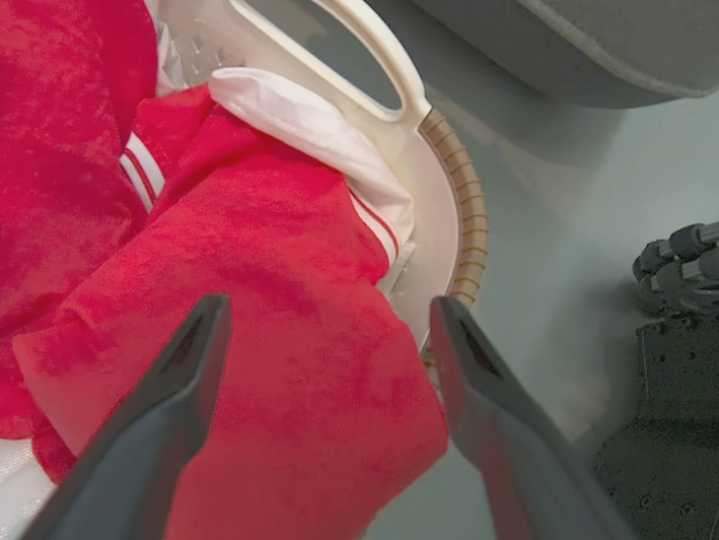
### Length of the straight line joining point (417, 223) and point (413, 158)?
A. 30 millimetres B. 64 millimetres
A.

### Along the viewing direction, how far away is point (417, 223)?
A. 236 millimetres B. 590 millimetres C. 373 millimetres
A.

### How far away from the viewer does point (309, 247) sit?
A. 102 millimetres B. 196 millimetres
B.

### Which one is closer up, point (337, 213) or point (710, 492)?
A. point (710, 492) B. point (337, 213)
B.

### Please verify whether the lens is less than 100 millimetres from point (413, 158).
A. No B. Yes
A.

